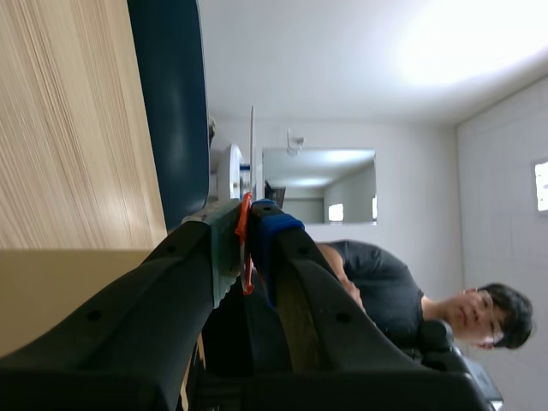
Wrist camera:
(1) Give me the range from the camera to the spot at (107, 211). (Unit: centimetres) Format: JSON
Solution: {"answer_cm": 36.7}
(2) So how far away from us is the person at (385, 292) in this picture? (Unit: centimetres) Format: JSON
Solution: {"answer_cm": 106.9}
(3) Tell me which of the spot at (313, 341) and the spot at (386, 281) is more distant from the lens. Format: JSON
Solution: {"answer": "spot at (386, 281)"}
